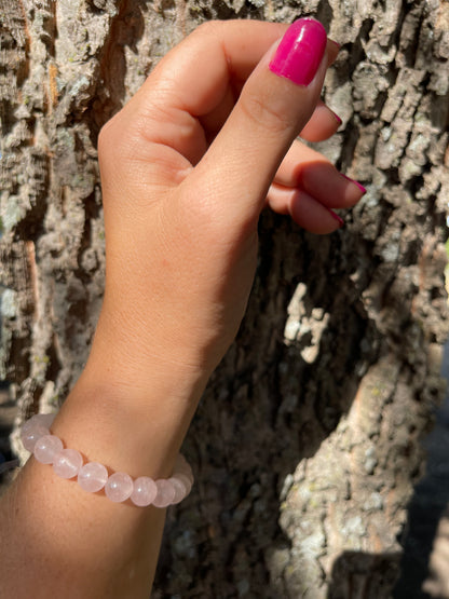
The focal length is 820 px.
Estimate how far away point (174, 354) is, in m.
0.272
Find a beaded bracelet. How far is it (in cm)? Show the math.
Position in the image: (98, 473)
Edge pixels: (21, 436), (182, 499)
Size in pixels = √((182 − 21)² + (499 − 436)²) = 173 px
True size ≈ 5.6 cm
Depth = focal length × true size ÷ size in pixels = 820 × 5.6 ÷ 173 = 26.5 cm
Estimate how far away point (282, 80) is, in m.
0.249
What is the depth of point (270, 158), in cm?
25.5
